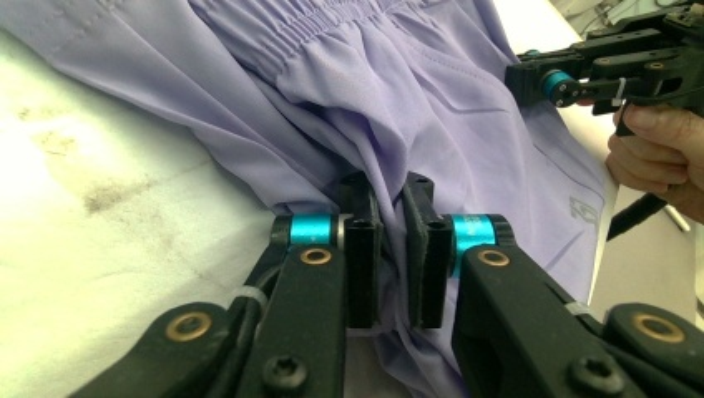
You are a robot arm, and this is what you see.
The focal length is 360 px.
Question: I want to know how far pixel [389, 251] is from the camera. Use a full sentence.
Answer: The camera is separated from pixel [389, 251] by 9.4 cm.

Question: Please compare pixel [367, 365] and the purple fabric at pixel [399, 92] and say which is nearer to the camera. Use a full sentence.
Answer: Of pixel [367, 365] and the purple fabric at pixel [399, 92], the one in front from the camera's view is pixel [367, 365].

Question: Is it pixel [382, 68] or pixel [655, 140] that's closer to the camera? Use a full sentence.
Answer: Between pixel [382, 68] and pixel [655, 140], the one that comes first in depth is pixel [382, 68].

Question: camera to pixel [586, 251] distance pls
Use a full sentence.
Answer: Looking through the camera, pixel [586, 251] is about 18.1 cm away.

Question: Are the camera and pixel [324, 249] separated by more than 20 cm? (yes/no)
Answer: No.

